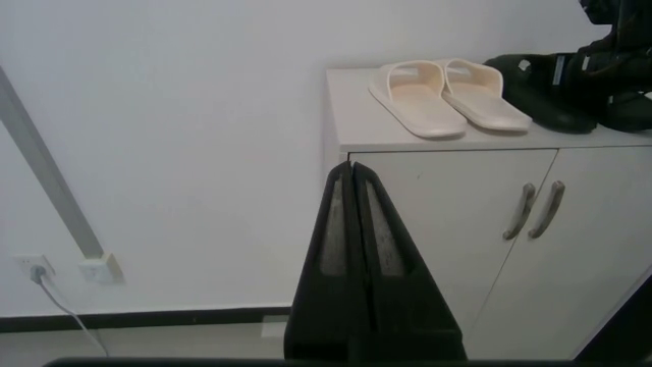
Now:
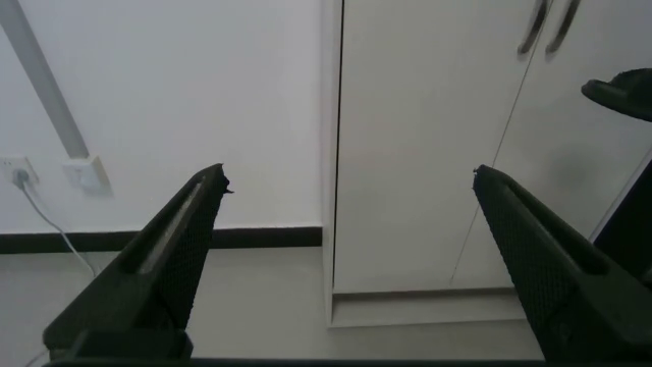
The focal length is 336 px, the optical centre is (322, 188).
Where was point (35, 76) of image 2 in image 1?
[53, 197]
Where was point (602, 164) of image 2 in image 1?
[581, 303]
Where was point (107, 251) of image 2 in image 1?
[117, 328]
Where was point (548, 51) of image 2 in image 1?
[531, 236]
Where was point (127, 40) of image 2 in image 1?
[140, 165]
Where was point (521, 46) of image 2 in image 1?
[506, 233]
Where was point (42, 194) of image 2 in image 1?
[57, 284]
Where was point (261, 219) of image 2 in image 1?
[265, 300]
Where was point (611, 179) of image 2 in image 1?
[590, 313]
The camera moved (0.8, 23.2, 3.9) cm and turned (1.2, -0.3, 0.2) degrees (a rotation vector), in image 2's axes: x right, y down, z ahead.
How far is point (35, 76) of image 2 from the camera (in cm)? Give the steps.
Same point in image 1: (53, 197)
Lens distortion: small
Corrected for the turn = (53, 197) rotated by (-1.2, 0.3, -0.2) degrees = (56, 205)
Disparity in y = 205 − 76 = 129 px
Pixels from centre = 205 − 188 = 17 px
Depth = (focal length × move down − pixels from centre × move ahead) / disparity = (336 × 23.2 − 17 × 3.9) / 129 = (7795.2 − 66.3) / 129 = 7728.9 / 129 = 59.9 cm
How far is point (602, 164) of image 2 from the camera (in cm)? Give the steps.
Same point in image 1: (581, 303)
Lens distortion: small
Corrected for the turn = (581, 303) rotated by (-1.2, 0.3, -0.2) degrees = (586, 310)
Disparity in y = 310 − 164 = 146 px
Pixels from centre = 310 − 188 = 122 px
Depth = (focal length × move down − pixels from centre × move ahead) / disparity = (336 × 23.2 − 122 × 3.9) / 146 = (7795.2 − 475.8) / 146 = 7319.4 / 146 = 50.1 cm
